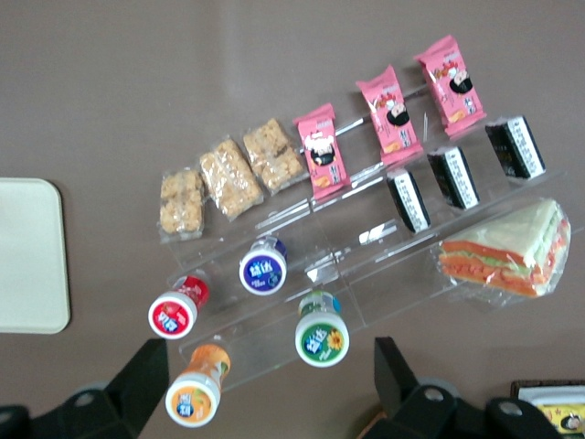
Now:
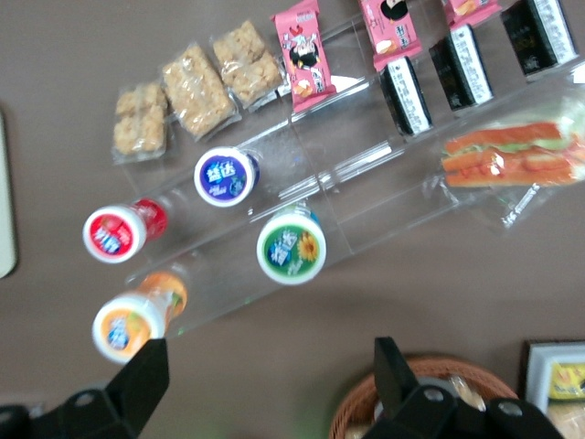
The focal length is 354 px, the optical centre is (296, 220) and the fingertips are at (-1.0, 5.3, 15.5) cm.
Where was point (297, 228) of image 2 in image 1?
[326, 325]
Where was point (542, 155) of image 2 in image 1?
[513, 273]
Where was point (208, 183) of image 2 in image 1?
[251, 277]
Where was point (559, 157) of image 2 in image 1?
[525, 277]
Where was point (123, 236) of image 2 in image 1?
[181, 318]
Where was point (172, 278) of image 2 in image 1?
[218, 349]
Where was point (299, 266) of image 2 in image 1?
[328, 353]
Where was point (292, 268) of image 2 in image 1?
[322, 355]
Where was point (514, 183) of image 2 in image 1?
[494, 286]
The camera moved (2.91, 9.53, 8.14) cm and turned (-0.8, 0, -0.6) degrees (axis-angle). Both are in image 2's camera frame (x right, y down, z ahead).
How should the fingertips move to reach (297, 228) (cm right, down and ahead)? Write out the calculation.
Same point in image 1: (326, 325)
Lens distortion: small
With the camera's turn undone = (326, 325) rotated by (0.8, 0, 0.6) degrees = (325, 320)
Parallax in y = 320 - 228 = 92 px
Pixels from centre = 320 - 220 = 100 px
Depth = (focal length * move down - pixels from centre * move ahead) / parallax = (354 * 9.53 - 100 * 8.14) / 92 = (3373.62 - 814) / 92 = 2559.62 / 92 = 27.8 cm
Right of the camera = (x - centre x) * depth / focal length = (297 - 296) * 27.8 / 354 = 0.1 cm
Down from the camera = (y - centre y) * depth / focal length = (228 - 220) * 27.8 / 354 = 0.6 cm
Offset = (right, down, depth) - fingertips = (0.1, 0.6, 27.8) - (-1.0, 5.3, 15.5) = (1.1, -4.7, 12.3) cm
Would the fingertips close on that exact spot? no
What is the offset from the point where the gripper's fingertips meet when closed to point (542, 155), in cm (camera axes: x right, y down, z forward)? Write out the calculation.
Same point in image 1: (513, 273)
Lens distortion: small
With the camera's turn undone = (513, 273) rotated by (0.8, 0, 0.6) degrees = (512, 270)
Parallax in y = 270 - 155 = 115 px
Pixels from centre = 270 - 220 = 50 px
Depth = (focal length * move down - pixels from centre * move ahead) / parallax = (354 * 9.53 - 50 * 8.14) / 115 = (3373.62 - 407) / 115 = 2966.62 / 115 = 25.8 cm
Right of the camera: about 18.2 cm
Down from the camera: about -4.7 cm
Offset = (right, down, depth) - fingertips = (18.2, -4.7, 25.8) - (-1.0, 5.3, 15.5) = (19.2, -10.0, 10.3) cm
Would the fingertips close on that exact spot? no
